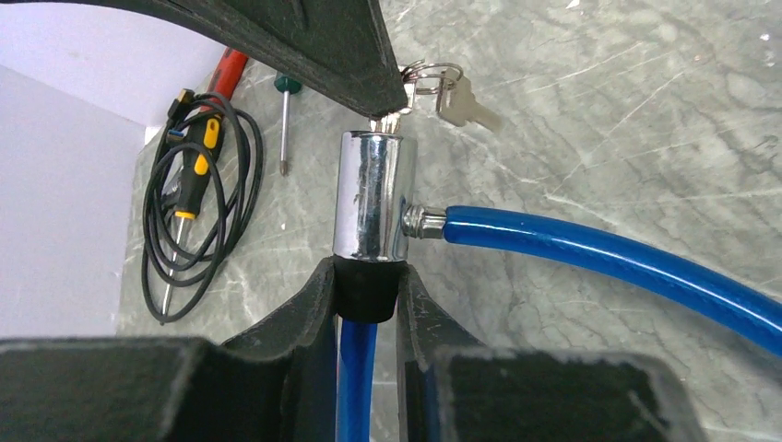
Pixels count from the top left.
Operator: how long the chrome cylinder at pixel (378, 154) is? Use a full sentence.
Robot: The longest measurement of the chrome cylinder at pixel (378, 154) is around 39 mm.
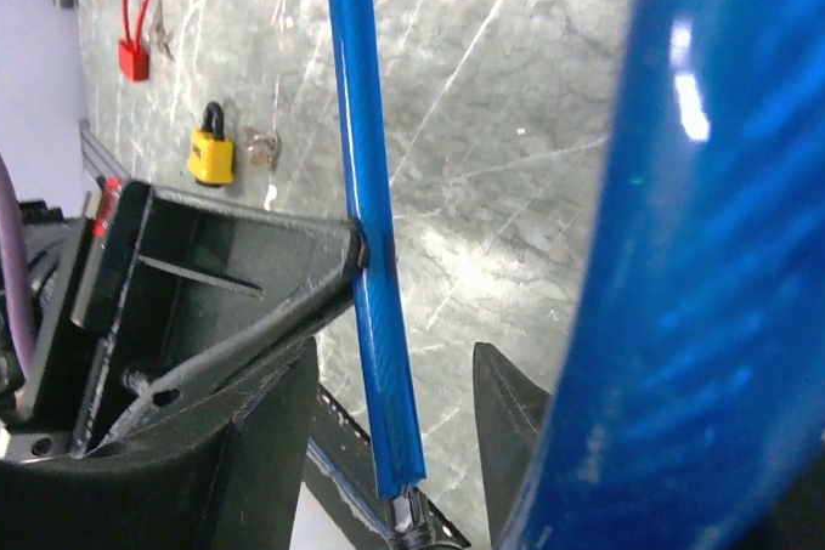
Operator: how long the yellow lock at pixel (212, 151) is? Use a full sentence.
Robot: The longest measurement of the yellow lock at pixel (212, 151) is around 69 mm.
